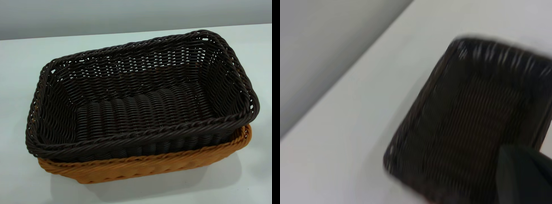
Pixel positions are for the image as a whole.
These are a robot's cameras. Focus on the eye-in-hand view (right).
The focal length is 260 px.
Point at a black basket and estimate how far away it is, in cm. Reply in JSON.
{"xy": [471, 127], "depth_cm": 54.9}
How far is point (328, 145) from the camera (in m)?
0.638
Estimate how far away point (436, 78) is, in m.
0.530
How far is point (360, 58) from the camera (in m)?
0.730
